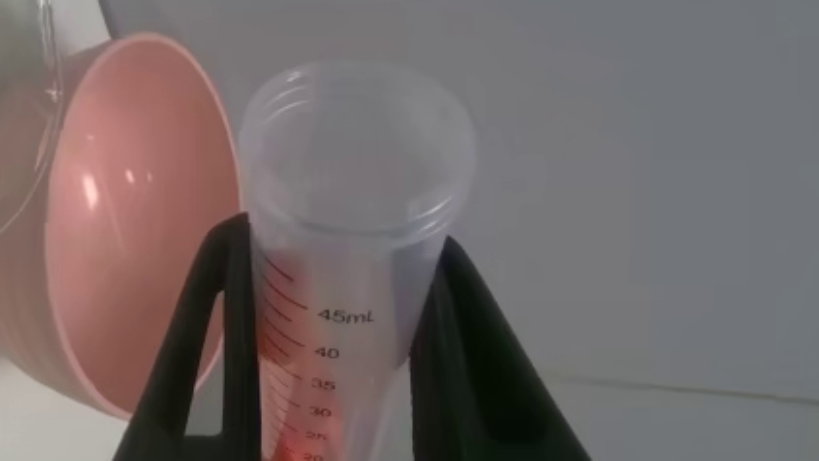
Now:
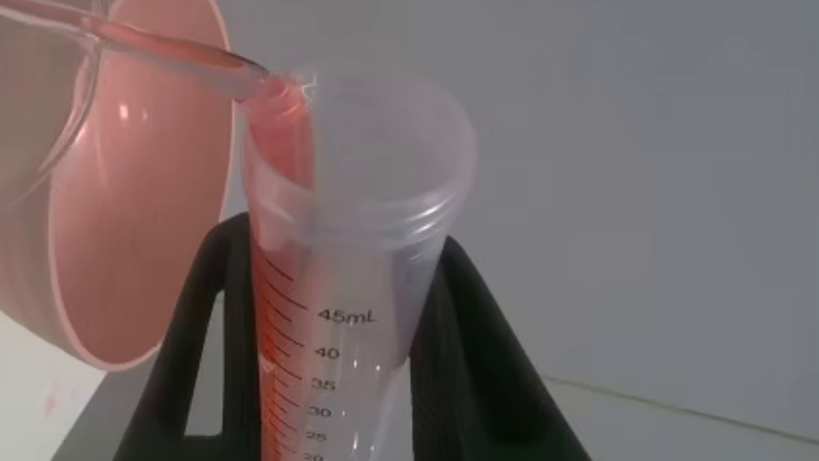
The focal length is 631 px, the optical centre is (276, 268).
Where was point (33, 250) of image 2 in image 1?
[41, 309]
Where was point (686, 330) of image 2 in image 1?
[739, 308]
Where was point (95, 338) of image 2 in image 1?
[117, 392]
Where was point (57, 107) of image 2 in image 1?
[44, 173]
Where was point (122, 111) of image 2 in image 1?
[129, 176]
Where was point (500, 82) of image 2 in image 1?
[487, 88]
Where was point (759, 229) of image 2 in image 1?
[791, 190]
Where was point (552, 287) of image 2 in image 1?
[587, 285]
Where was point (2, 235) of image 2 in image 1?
[13, 300]
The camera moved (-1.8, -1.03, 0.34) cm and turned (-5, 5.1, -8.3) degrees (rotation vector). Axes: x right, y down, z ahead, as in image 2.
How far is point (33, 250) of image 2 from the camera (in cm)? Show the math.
In image 1: (41, 309)
Lens distortion: small
Without the rotation = (41, 309) rotated by (5, -5.1, 8.3) degrees = (-25, 215)
Parallax in x = -25 - 33 = -58 px
Pixels from centre = -25 - 276 = -301 px
Depth = (focal length × move right - pixels from centre × move ahead) / parallax = (631 × (-1.8) - (-301) × 0.34) / (-58) = (-1135.8 - (-102.34)) / (-58) = -1033.46 / (-58) = 17.8 cm
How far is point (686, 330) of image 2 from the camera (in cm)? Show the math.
In image 1: (739, 308)
Lens distortion: small
Without the rotation = (739, 308) rotated by (5, -5.1, 8.3) degrees = (650, 311)
Parallax in x = 650 - 686 = -36 px
Pixels from centre = 650 - 276 = 374 px
Depth = (focal length × move right - pixels from centre × move ahead) / parallax = (631 × (-1.8) - 374 × 0.34) / (-36) = (-1135.8 - 127.16) / (-36) = -1262.96 / (-36) = 35.1 cm
